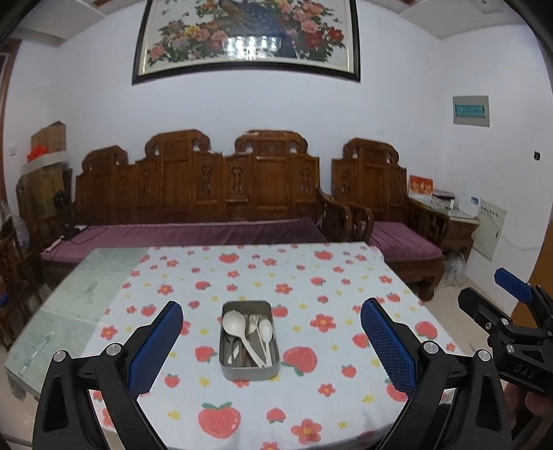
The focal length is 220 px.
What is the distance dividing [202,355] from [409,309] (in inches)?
24.14

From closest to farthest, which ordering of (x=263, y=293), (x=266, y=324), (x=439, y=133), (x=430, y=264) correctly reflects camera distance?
(x=266, y=324) → (x=263, y=293) → (x=430, y=264) → (x=439, y=133)

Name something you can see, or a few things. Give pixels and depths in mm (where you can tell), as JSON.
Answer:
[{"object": "carved wooden bench sofa", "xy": [215, 196], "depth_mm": 1534}, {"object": "framed peony-and-peacock painting", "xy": [247, 33]}, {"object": "worktop", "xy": [74, 301]}, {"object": "smaller pale spoon", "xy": [266, 331], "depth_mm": 495}, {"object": "pale ladle-shaped spoon", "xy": [233, 321], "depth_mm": 481}, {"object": "strawberry-print tablecloth", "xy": [309, 283], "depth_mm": 718}]

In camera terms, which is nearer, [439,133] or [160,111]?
[160,111]

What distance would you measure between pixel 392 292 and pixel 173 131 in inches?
66.17

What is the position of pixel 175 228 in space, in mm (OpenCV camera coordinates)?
(-691, 16, 1404)

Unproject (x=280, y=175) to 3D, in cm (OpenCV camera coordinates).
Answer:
(3.2, -35.7, 156.9)

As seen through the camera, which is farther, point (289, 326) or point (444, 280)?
point (444, 280)

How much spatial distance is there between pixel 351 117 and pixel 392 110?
41.7 cm

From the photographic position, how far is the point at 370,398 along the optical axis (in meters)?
0.32

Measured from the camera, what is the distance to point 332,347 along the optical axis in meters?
0.47

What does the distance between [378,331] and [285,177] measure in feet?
5.05

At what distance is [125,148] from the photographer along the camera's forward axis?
1.41m

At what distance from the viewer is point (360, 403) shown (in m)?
0.31

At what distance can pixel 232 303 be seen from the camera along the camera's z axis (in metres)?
0.54

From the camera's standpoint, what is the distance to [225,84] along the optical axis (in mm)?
1368

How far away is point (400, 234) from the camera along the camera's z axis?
54.53 inches

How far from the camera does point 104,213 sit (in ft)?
4.69
